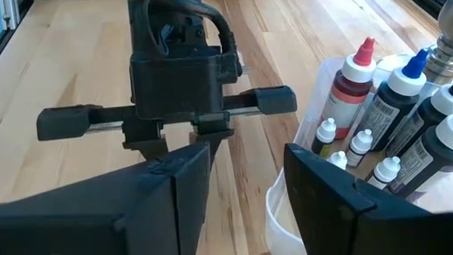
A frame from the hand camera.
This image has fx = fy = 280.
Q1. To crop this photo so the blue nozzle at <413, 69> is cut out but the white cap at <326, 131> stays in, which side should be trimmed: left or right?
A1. Right.

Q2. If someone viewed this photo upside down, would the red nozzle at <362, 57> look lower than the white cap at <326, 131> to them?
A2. Yes.

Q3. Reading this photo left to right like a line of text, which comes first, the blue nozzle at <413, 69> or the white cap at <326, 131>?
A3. The white cap.

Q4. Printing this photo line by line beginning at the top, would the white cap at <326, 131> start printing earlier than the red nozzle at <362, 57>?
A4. No.

